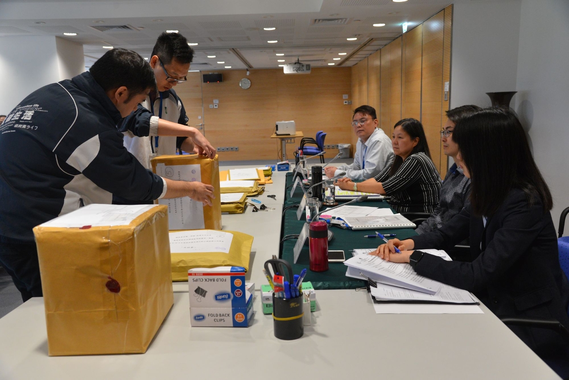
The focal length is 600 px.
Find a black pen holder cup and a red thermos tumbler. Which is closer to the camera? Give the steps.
Black pen holder cup: at (288, 318), depth ≈ 161.5 cm
Red thermos tumbler: at (318, 246), depth ≈ 206.9 cm
Compare the depths: 161.5 < 206.9
Closer: black pen holder cup
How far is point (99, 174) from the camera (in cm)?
194.5
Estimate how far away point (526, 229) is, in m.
1.906
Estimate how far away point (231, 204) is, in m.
3.097
